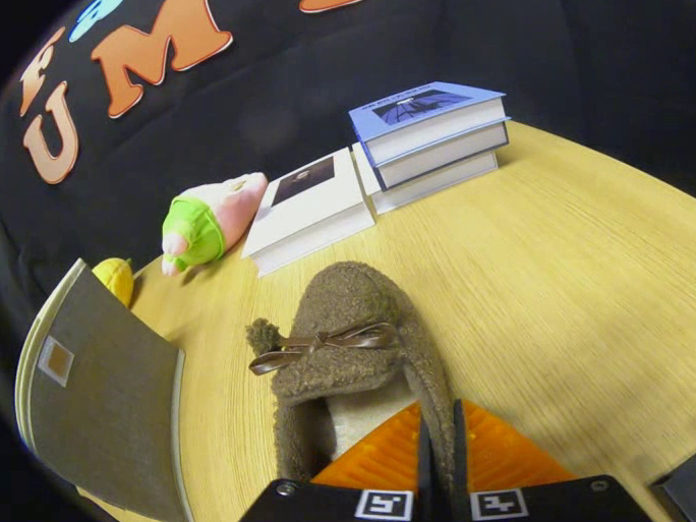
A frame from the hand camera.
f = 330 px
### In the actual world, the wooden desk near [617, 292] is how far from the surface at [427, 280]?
0.151 m

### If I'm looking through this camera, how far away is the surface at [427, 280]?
0.271 m

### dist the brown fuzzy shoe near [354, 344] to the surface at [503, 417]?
0.098 m

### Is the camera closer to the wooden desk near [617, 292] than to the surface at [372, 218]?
yes

